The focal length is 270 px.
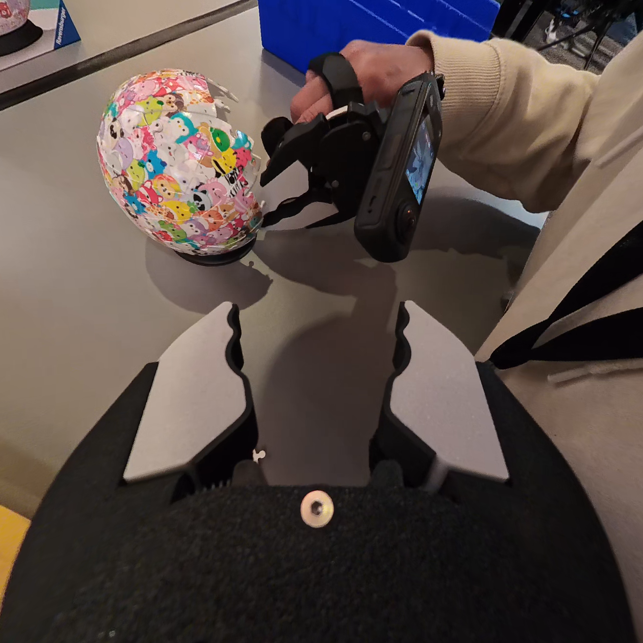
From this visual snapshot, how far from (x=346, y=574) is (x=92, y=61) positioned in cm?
55.0

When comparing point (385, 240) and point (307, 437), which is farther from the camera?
point (307, 437)

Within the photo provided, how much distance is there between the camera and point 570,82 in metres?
0.23

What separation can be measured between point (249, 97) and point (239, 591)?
488mm

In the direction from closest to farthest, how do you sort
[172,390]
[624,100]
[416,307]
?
1. [172,390]
2. [416,307]
3. [624,100]

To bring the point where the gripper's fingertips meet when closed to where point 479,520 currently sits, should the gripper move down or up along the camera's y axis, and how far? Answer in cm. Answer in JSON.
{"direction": "down", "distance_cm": 4.5}

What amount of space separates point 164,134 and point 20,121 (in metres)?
0.28

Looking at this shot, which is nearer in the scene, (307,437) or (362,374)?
(307,437)

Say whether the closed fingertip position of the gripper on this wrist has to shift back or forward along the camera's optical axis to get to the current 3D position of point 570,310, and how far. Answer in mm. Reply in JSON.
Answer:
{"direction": "forward", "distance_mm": 22}

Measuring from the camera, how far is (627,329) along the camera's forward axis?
128mm

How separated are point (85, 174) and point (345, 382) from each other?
34.6 centimetres

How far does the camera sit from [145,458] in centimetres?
6.1

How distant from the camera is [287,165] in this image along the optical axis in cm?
20.8

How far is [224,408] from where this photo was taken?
7.2 centimetres

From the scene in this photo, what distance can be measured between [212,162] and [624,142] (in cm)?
26.8

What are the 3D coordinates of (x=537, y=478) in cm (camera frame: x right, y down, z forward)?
(4.6, 3.3, 5.7)

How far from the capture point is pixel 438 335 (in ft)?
0.33

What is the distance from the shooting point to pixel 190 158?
0.17 m

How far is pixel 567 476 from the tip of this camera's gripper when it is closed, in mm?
110

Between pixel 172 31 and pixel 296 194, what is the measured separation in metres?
0.39

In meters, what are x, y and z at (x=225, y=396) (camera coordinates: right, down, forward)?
(-0.027, 0.021, 0.075)

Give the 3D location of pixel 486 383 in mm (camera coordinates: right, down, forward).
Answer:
(49, 18, 80)

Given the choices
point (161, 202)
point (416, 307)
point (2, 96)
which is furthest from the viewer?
point (2, 96)

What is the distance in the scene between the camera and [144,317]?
0.809ft

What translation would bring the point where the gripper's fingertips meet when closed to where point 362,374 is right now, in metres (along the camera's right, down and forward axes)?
(0.042, 0.063, 0.126)

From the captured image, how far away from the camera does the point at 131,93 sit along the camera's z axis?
16.6 cm

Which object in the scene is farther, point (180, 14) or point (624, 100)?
point (180, 14)
